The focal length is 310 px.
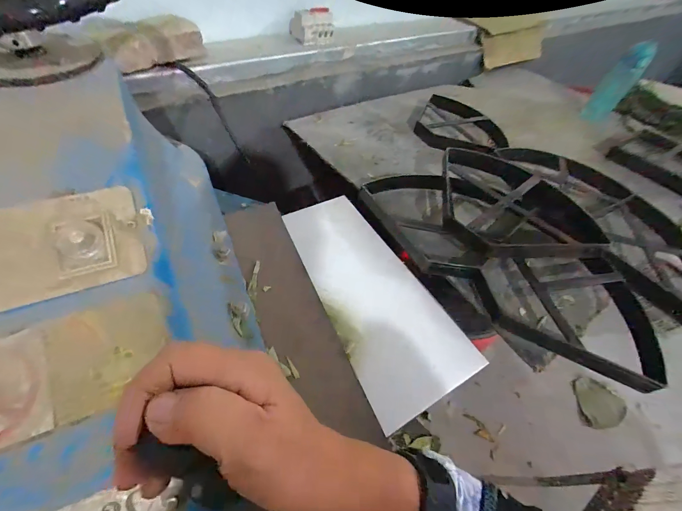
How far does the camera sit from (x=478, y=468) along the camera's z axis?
1.146 m

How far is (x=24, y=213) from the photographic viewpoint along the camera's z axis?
27.5cm

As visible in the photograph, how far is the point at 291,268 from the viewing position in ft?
1.453

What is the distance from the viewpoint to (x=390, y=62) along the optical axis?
95.8 cm

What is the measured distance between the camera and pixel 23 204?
0.278m

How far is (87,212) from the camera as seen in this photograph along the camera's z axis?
293 millimetres

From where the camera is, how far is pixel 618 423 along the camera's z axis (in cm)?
113.4

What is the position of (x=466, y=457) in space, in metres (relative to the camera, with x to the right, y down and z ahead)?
(0.472, 0.766, 1.173)

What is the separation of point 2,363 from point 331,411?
0.955 ft

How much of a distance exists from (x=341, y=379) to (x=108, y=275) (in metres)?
0.259

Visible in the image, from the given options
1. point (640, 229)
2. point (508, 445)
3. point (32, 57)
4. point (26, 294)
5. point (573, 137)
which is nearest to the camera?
point (26, 294)

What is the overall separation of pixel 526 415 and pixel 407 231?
1068 mm

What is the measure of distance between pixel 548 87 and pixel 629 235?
78.2 cm

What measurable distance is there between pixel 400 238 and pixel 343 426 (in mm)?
329

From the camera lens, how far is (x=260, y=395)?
149 mm

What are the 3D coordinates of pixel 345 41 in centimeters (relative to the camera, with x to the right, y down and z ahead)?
(1.1, -59.9, 86.6)

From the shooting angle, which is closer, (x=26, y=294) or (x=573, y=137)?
(x=26, y=294)

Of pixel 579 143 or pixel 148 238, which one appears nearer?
pixel 148 238

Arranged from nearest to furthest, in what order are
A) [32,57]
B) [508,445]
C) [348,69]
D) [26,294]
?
[26,294], [32,57], [348,69], [508,445]

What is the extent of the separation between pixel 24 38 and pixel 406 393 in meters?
0.644

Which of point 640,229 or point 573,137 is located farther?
point 573,137

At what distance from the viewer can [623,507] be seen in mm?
709

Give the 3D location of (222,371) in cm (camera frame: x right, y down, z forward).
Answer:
(-5.8, 5.7, 15.2)
